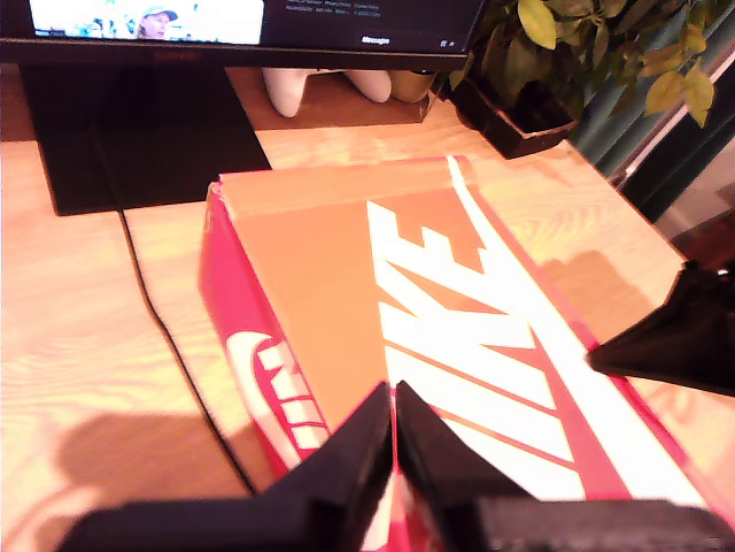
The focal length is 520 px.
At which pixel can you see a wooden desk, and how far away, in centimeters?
(69, 346), 35.2 centimeters

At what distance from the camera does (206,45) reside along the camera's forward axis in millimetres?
384

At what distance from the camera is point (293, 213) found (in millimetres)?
335

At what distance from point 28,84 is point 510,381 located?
18.92 inches

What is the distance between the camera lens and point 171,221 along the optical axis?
437 millimetres

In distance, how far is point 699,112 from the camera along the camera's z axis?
61.6 cm

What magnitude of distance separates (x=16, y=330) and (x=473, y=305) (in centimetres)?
30.4

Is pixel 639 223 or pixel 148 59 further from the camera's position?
pixel 639 223

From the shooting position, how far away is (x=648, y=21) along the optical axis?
58.2cm

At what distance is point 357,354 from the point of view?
29.0 cm

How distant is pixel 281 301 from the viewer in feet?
0.96

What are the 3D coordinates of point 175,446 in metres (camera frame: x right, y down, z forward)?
(-0.133, 0.104, 0.337)

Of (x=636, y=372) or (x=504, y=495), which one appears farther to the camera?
(x=636, y=372)

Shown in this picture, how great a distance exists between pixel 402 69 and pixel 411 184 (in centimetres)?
16.1

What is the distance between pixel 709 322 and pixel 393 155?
14.75 inches

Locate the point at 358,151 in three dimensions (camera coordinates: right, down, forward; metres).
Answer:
(-0.024, -0.150, 0.575)

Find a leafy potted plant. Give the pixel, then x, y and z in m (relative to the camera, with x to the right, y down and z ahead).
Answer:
(573, 58), at (0.221, -0.263, 0.600)

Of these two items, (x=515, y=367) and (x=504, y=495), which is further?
(x=515, y=367)

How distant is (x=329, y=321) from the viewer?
29.6cm
